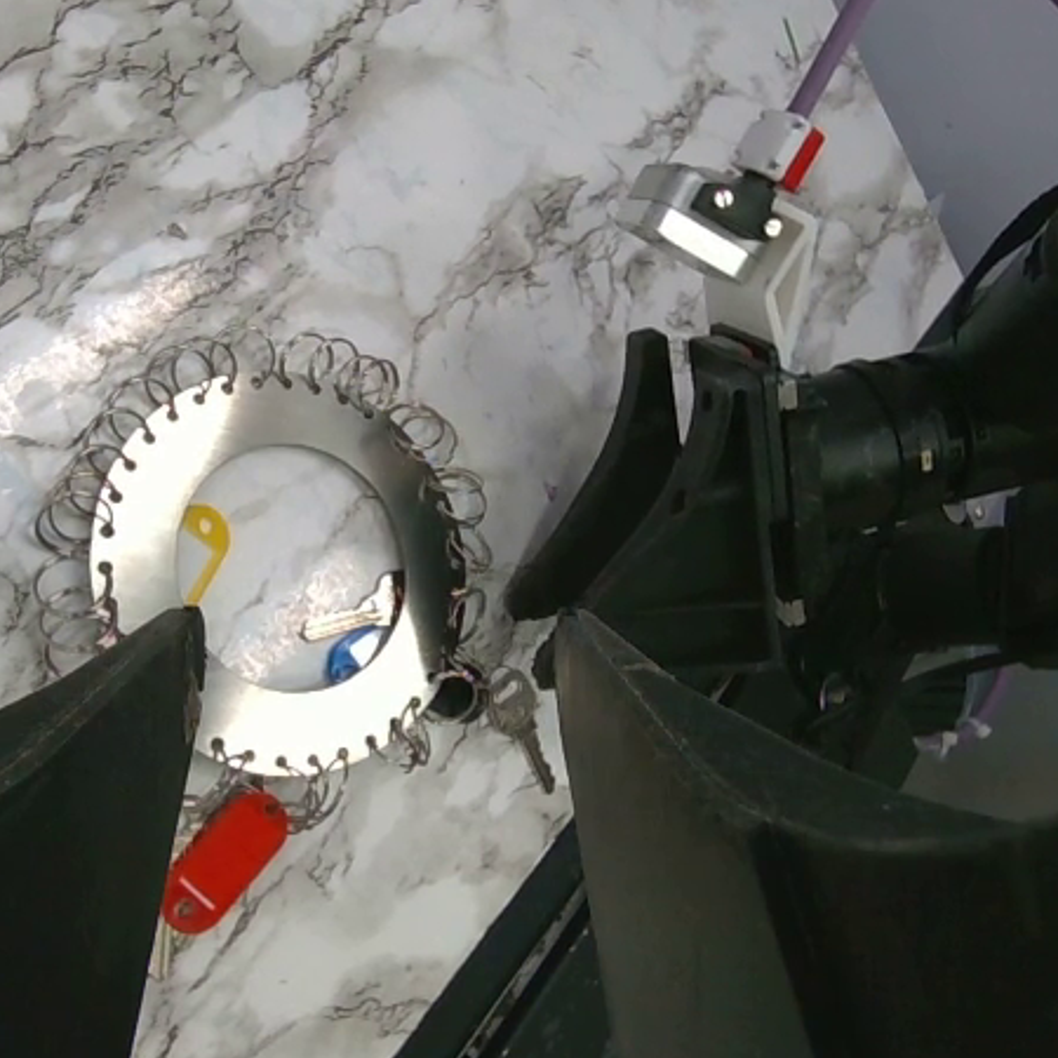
Q1. If this photo were flipped top-to-bottom, would the yellow tag near (203, 520) appear to the right or left of the silver key near (375, 614)?
A1. left

Q2. If the silver key near (375, 614) and the yellow tag near (203, 520) are sorted by x with reverse=False, which ends up last, the yellow tag near (203, 520) or the silver key near (375, 614)?
A2. the silver key

